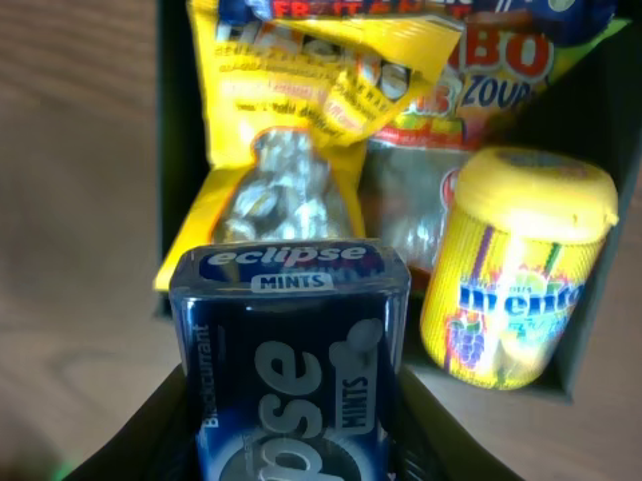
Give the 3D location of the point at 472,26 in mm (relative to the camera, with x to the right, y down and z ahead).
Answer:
(64, -91, 186)

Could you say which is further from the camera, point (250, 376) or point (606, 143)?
point (606, 143)

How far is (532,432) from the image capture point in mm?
282

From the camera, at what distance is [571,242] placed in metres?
0.16

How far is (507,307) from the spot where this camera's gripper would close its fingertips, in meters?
0.11

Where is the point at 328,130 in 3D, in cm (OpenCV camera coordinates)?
(0.3, -4.9, 19.3)

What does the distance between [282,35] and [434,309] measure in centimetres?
13.5

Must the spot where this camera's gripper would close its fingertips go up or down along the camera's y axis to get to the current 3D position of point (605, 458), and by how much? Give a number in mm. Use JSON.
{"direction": "down", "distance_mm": 100}

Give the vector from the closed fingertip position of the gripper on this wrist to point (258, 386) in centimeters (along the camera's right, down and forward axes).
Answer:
(-0.4, -1.0, -2.4)

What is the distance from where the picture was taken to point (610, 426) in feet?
0.89

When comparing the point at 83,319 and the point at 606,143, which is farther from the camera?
the point at 83,319

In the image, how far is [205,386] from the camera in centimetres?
7.1

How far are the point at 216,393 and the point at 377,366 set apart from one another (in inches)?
1.07

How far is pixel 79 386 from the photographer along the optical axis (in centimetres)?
35.1

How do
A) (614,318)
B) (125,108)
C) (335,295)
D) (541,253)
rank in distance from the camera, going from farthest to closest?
1. (125,108)
2. (614,318)
3. (541,253)
4. (335,295)

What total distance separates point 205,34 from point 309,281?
0.492ft

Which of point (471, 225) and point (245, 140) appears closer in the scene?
point (471, 225)

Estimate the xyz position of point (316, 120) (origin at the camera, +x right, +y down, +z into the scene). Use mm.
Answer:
(-2, -52, 189)

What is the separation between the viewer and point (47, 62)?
0.906ft

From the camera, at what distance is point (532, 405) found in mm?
277

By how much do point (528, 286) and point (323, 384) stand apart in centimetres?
12.3

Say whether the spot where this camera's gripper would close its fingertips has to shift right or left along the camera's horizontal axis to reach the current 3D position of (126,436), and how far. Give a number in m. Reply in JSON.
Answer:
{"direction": "left", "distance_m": 0.022}

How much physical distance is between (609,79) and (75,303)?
0.36 meters

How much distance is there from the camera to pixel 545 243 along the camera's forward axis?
159 mm

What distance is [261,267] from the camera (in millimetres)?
74

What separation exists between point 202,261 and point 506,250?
4.97 inches

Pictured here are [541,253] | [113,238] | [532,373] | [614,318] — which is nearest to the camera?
[541,253]
